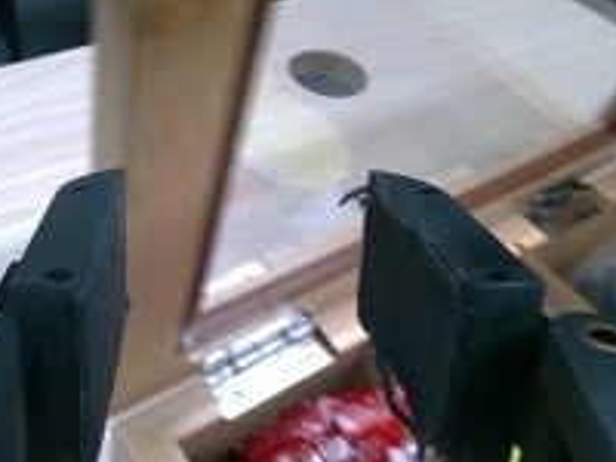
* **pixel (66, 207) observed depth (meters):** 0.09
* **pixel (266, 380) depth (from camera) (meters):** 0.19
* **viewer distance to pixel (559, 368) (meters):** 0.07
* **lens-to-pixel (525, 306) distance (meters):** 0.08
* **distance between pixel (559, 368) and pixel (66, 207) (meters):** 0.06
